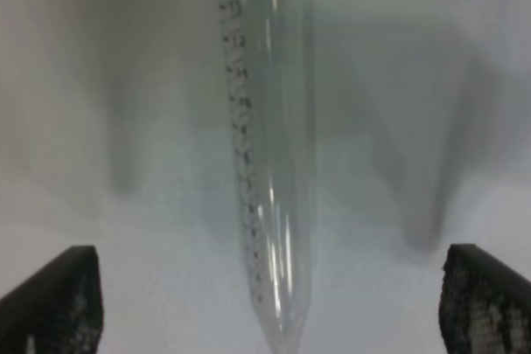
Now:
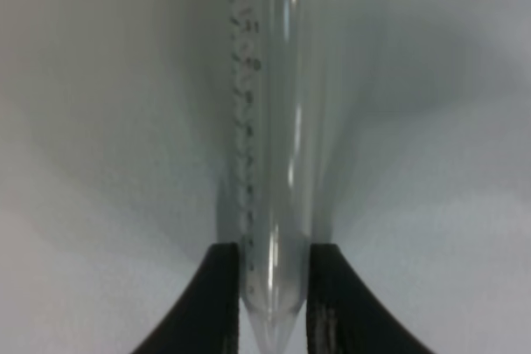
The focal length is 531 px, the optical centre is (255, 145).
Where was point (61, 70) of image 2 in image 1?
[99, 100]
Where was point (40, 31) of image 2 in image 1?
[82, 66]
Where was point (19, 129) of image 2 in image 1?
[59, 151]
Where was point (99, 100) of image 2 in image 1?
[130, 126]
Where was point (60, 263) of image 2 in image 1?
hidden
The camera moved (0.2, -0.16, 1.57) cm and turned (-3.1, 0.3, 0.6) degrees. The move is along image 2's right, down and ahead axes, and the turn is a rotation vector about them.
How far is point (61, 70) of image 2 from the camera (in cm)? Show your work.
Same point in image 1: (99, 100)
Lens distortion: small
With the camera's turn undone = (99, 100) rotated by (3.1, -0.3, -0.6) degrees = (94, 72)
Shift in x = 94 − 61 = 33 px
Pixels from centre = 94 − 255 = -161 px
Depth = (focal length × move right − pixels from centre × move ahead) / shift = (531 × 0.2 − (-161) × 1.57) / 33 = (106.2 − (-252.77)) / 33 = 358.97 / 33 = 10.9 cm
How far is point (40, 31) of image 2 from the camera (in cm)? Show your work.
Same point in image 1: (82, 66)
Lens distortion: small
With the camera's turn undone = (82, 66) rotated by (3.1, -0.3, -0.6) degrees = (76, 38)
Shift in x = 76 − 40 = 36 px
Pixels from centre = 76 − 255 = -179 px
Depth = (focal length × move right − pixels from centre × move ahead) / shift = (531 × 0.2 − (-179) × 1.57) / 36 = (106.2 − (-281.03)) / 36 = 387.23 / 36 = 10.8 cm
